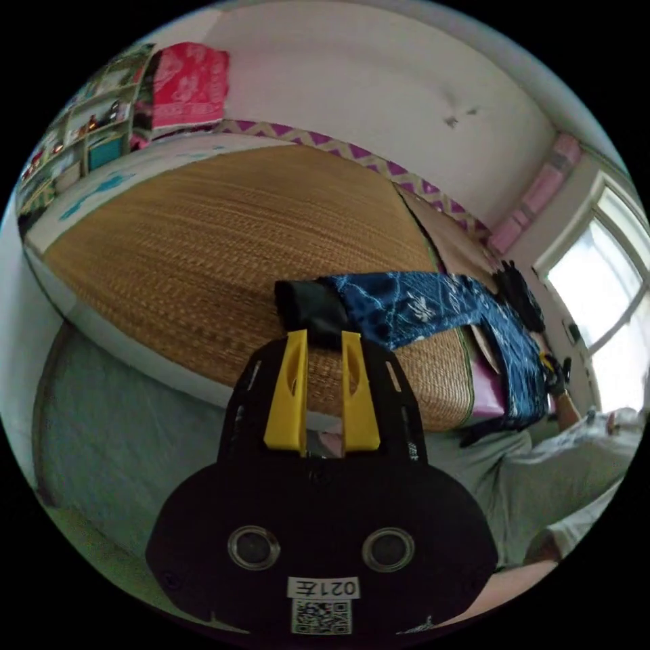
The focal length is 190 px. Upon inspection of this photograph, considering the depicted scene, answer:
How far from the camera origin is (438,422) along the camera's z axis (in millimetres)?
255

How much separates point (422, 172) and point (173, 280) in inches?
87.57

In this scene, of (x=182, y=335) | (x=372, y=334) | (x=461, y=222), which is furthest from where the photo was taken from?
(x=461, y=222)

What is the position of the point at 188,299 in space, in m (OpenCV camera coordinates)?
(-0.176, -0.040, 0.200)

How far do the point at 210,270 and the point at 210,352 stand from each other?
0.406 ft

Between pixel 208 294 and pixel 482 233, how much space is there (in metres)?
2.524

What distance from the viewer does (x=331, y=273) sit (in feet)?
1.031

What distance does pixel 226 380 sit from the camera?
19.9cm

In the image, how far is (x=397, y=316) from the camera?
29.3cm

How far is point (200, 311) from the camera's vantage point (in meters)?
0.200

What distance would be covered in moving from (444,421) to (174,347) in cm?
40.2

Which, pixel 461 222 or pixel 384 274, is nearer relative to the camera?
pixel 384 274

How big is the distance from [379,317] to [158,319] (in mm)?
301

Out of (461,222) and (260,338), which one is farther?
(461,222)

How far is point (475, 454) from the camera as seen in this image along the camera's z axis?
1.257 ft

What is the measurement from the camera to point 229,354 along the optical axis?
19.5cm

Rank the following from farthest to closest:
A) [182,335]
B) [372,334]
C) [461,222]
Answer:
[461,222] > [372,334] > [182,335]

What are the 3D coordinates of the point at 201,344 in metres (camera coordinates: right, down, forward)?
(-0.145, 0.015, 0.189)

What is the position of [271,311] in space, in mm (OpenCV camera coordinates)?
(-72, -25, 234)

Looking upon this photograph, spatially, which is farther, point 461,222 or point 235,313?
point 461,222

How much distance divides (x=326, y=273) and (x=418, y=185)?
196.4 cm

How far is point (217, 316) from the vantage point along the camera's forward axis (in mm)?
204

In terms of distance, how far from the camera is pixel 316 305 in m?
0.208
